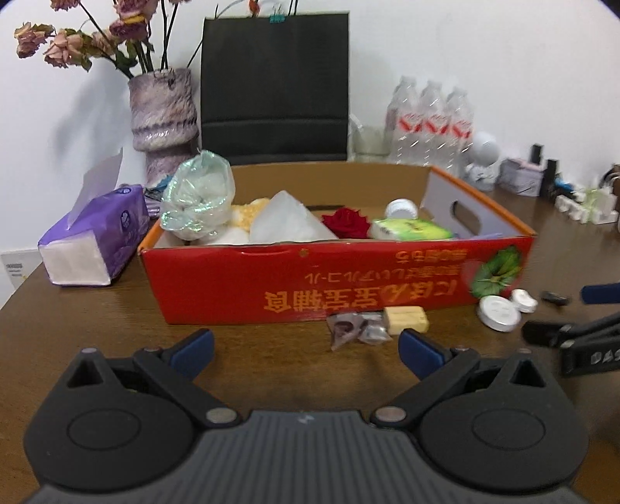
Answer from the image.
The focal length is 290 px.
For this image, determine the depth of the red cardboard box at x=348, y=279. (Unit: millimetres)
The depth is 203 millimetres.
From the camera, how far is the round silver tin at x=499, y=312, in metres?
Close to 0.214 metres.
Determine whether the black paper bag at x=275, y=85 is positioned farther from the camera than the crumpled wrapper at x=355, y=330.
yep
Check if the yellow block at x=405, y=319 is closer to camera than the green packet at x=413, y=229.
yep
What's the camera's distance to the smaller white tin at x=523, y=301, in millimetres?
Estimated at 224 millimetres.
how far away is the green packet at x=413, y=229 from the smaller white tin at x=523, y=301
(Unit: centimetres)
Straight line: 13.7 centimetres.
